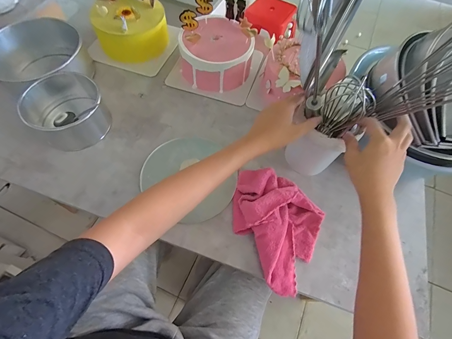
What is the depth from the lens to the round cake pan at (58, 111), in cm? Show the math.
Edges: (17, 112), (110, 112)
True size across the view ≈ 19.3 cm
Size in the image = 110 − 17 = 93 px
Focal length ≈ 250 px
Depth = focal length × true size / size in the image = 250 × 19.3 / 93 = 51.9 cm
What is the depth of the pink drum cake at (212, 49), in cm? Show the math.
Edges: (216, 16), (216, 92)
True size across the view ≈ 18.6 cm
Size in the image = 92 − 16 = 76 px
Depth = focal length × true size / size in the image = 250 × 18.6 / 76 = 61.2 cm
